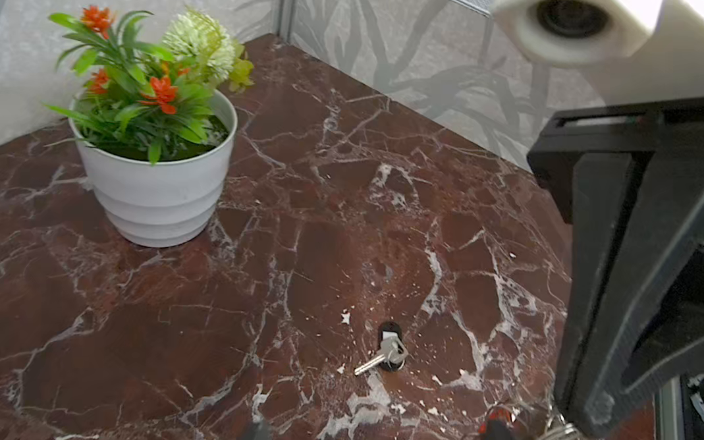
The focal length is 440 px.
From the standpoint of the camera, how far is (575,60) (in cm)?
11.7

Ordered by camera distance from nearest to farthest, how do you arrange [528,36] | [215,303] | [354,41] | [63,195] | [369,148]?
[528,36], [215,303], [63,195], [369,148], [354,41]

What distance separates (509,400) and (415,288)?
13.5 centimetres

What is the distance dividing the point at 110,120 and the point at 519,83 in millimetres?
587

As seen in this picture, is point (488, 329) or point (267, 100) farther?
point (267, 100)

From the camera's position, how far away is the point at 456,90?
745 mm

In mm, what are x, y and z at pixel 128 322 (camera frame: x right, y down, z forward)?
(-185, 79, 386)

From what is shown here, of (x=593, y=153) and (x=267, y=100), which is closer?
(x=593, y=153)

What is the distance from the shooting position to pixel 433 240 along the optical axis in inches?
21.20

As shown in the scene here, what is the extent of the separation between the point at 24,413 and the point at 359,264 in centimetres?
29.5

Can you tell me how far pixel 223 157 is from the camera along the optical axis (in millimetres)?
396

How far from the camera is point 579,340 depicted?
12.9cm

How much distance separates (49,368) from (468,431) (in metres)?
0.34

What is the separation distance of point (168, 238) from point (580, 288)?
14.97 inches

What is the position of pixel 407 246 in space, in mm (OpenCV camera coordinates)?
(67, 27, 521)

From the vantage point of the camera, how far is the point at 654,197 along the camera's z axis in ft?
0.42

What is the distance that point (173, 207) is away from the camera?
1.288ft

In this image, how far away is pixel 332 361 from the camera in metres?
0.41

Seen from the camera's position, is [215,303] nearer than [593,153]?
No

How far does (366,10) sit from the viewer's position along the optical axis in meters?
0.75

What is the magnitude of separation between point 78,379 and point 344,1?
0.66 m

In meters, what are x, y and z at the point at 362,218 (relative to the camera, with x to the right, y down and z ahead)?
(0.014, -0.003, 0.535)

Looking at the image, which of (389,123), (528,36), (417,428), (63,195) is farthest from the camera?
(389,123)
